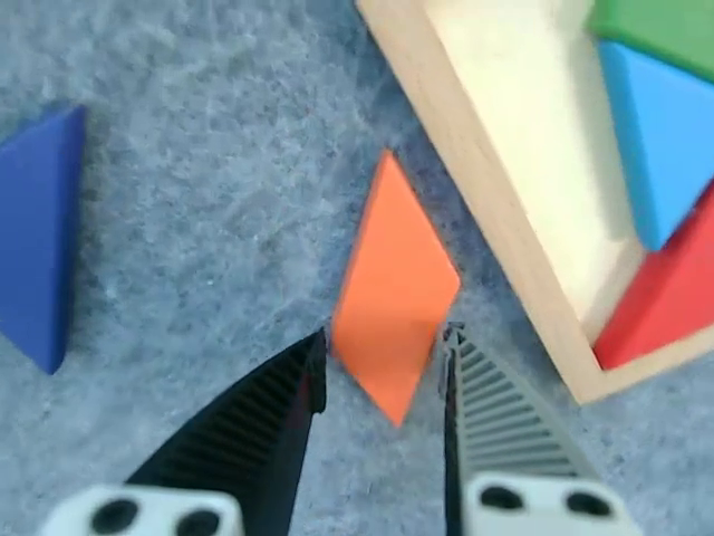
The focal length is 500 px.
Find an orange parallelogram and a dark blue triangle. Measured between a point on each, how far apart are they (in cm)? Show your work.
Orange parallelogram: at (396, 279), depth ≈ 11.7 cm
Dark blue triangle: at (45, 235), depth ≈ 10.3 cm
Offset across the image ≈ 7.4 cm
Depth offset = 11.7 − 10.3 = 1.4 cm
Straight-line distance = √(offset across the image² + depth offset²) = √(7.4² + 1.4²) = 7.5 cm
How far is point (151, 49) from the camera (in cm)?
9.5
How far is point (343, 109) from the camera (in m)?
0.10
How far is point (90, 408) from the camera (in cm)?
13.9
